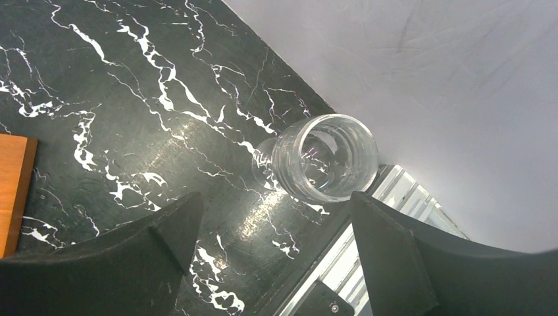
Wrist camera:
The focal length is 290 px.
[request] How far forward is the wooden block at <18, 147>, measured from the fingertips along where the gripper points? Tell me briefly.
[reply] 0.111 meters in the pointing direction.
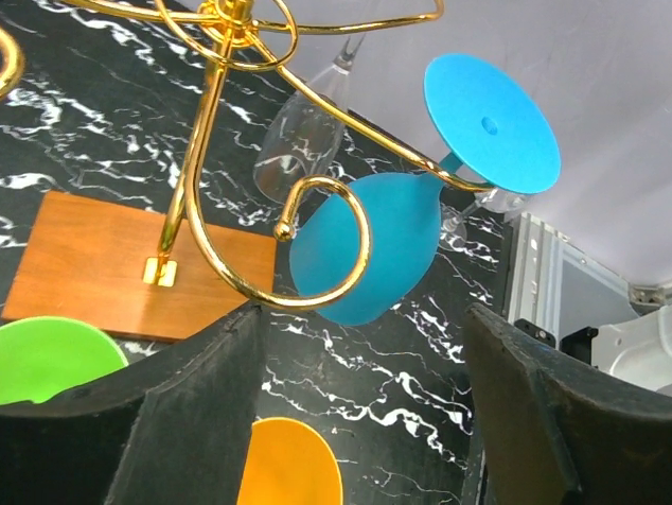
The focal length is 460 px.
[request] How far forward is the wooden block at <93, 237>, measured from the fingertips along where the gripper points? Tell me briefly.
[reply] 0.191 meters in the pointing direction.
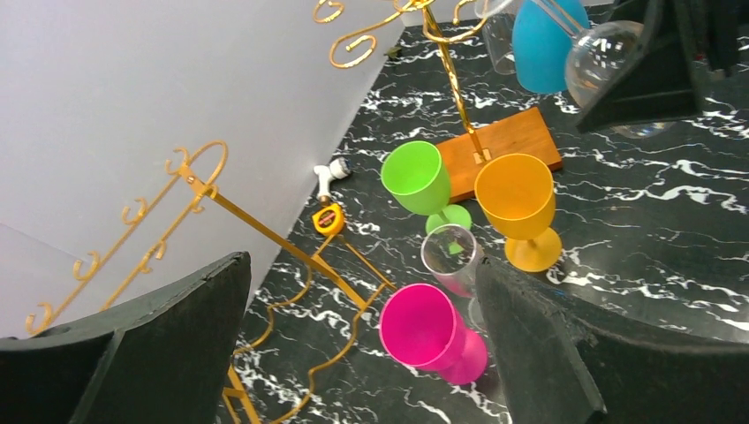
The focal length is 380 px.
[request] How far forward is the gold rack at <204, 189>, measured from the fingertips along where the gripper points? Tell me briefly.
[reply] 0.185 meters in the pointing direction.
